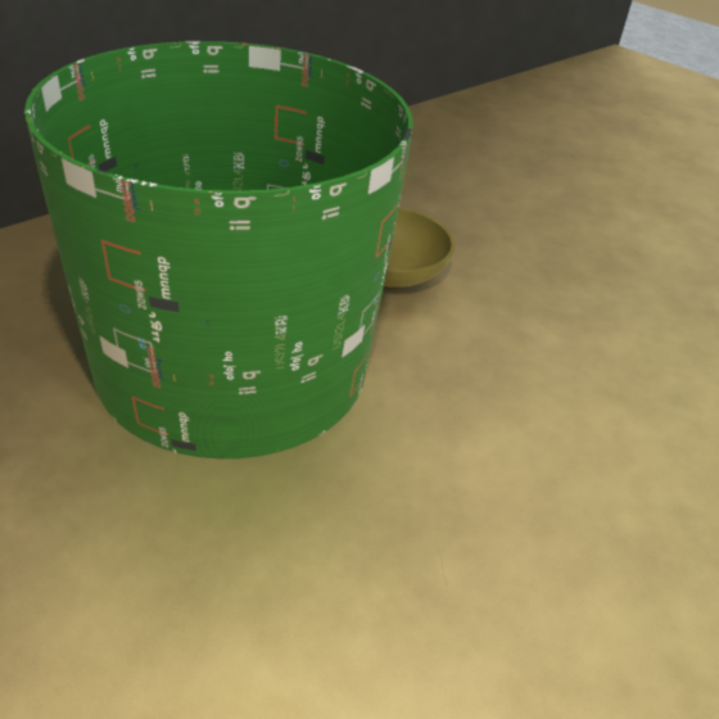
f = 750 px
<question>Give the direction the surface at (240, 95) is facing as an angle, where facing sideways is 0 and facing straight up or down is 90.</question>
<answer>Roughly 2 deg.</answer>
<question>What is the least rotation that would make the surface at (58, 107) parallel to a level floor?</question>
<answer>Roughly 88 deg.</answer>
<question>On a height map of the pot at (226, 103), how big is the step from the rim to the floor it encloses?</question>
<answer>Roughly 16.8 cm.</answer>
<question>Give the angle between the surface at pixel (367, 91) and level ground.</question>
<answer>Roughly 88 deg.</answer>
